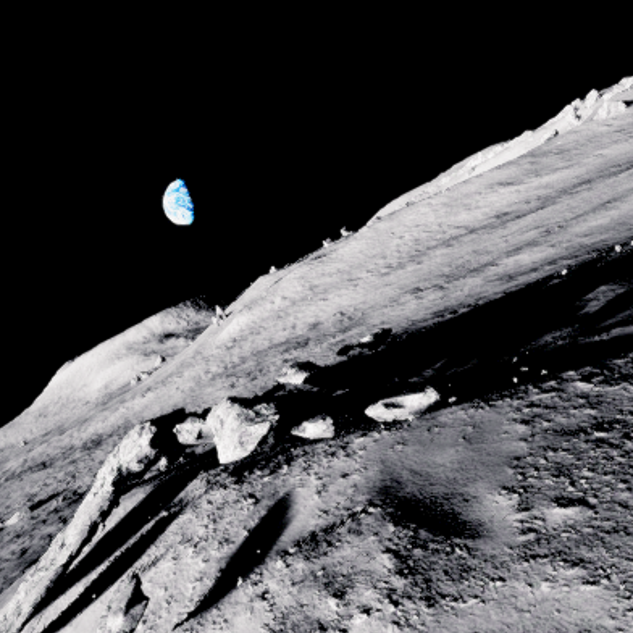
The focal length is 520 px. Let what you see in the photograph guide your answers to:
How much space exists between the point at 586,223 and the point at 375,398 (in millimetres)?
34226

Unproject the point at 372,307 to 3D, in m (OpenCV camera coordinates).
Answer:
(5.18, -0.77, 47.51)

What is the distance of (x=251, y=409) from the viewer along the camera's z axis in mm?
5490

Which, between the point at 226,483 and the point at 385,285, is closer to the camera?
the point at 226,483

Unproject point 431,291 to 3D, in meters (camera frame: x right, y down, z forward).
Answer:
(9.10, -1.92, 40.35)

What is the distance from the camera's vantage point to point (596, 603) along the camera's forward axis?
7.79 feet

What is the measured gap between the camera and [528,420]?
13.6ft

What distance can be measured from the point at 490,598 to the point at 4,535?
38.7m

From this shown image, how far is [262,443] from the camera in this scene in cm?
530

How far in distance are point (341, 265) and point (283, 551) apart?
2852 inches

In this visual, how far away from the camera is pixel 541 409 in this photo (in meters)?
4.25

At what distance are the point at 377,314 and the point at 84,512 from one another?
37.7 meters

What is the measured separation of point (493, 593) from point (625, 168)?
52.8 meters

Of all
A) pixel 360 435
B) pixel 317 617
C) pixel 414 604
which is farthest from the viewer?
pixel 360 435

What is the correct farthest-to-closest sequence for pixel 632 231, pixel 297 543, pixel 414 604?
pixel 632 231 > pixel 297 543 > pixel 414 604

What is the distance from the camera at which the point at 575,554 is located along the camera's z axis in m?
2.68

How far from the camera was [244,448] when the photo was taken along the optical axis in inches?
207

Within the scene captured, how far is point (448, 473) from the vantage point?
12.7 feet

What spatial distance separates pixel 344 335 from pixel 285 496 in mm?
37517

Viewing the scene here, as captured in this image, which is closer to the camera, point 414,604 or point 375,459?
point 414,604

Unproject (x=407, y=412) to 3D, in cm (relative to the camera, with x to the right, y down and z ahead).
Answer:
(80, 84, 450)

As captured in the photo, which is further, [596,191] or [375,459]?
[596,191]

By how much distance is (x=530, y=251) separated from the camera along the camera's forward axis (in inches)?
1399
